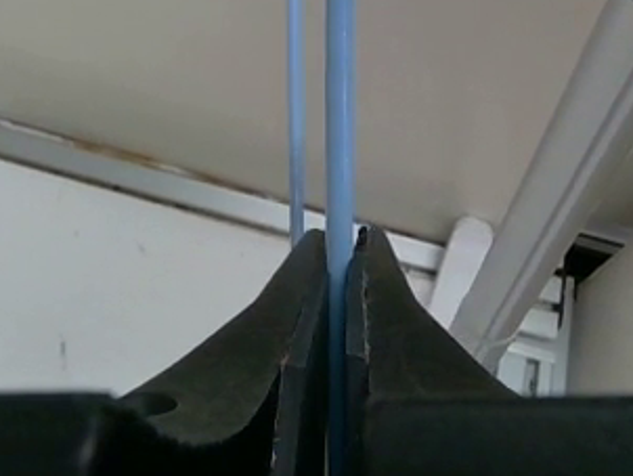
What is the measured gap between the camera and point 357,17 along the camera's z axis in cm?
46.3

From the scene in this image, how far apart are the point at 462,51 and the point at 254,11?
0.124 metres

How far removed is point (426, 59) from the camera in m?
0.478

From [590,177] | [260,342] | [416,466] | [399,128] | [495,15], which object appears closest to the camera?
[416,466]

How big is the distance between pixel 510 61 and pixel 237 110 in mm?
193

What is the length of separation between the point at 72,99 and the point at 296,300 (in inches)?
20.92

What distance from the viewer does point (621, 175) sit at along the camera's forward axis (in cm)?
53.1

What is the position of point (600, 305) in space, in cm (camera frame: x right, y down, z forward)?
(20.6, 4.8, 59.6)

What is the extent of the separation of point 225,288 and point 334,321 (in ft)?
1.572

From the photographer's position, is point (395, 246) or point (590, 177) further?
point (395, 246)

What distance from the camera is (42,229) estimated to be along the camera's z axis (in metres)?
0.585

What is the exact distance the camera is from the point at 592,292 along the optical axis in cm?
61.5

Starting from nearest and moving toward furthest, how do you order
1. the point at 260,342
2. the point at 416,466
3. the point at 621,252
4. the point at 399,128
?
the point at 416,466 → the point at 260,342 → the point at 399,128 → the point at 621,252

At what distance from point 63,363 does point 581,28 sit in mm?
374

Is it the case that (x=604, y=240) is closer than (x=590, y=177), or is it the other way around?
(x=590, y=177)

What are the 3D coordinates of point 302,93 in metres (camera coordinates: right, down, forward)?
(-0.008, -0.091, 0.518)

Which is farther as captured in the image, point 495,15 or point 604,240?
point 604,240

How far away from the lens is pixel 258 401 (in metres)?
0.077

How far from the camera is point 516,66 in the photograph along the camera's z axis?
0.464m

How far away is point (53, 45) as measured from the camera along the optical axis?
551 mm

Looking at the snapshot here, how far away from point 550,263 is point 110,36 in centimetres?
37.1

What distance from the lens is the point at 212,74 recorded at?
0.538 meters

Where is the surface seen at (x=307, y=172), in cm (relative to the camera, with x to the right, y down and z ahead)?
(-0.6, -4.8, 60.2)
